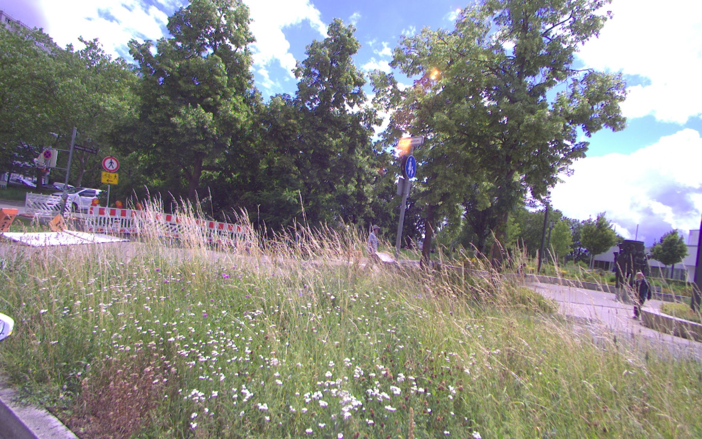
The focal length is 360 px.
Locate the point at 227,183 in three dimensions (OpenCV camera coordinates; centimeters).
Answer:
(-682, -244, 1972)

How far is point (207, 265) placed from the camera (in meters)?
5.25

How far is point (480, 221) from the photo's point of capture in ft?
93.1

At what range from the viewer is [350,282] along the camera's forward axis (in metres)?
5.10

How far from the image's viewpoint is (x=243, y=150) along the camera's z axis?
56.7 feet

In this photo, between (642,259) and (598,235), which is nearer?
(642,259)

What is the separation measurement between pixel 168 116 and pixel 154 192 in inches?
215

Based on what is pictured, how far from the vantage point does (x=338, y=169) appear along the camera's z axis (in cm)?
1828

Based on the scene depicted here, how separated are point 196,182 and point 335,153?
23.9ft

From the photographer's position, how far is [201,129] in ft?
49.2

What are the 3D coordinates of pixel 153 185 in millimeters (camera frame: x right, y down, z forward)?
(-11748, -2469, 21243)

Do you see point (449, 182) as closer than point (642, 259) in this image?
Yes

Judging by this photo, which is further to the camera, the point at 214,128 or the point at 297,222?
the point at 297,222

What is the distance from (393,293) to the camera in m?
5.87

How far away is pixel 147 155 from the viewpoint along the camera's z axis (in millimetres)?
20013

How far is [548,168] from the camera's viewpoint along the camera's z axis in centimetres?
1288

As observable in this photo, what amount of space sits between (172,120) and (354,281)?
42.2 ft

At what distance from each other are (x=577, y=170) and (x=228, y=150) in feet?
73.0

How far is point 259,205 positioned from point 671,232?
3524cm

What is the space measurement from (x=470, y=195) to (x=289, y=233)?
825cm

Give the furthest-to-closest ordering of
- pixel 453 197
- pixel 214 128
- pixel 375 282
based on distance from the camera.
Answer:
1. pixel 214 128
2. pixel 453 197
3. pixel 375 282

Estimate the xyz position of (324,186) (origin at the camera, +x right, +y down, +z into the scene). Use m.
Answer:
(-1.39, -2.06, 18.06)

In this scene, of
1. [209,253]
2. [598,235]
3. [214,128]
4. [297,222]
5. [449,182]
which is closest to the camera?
[209,253]
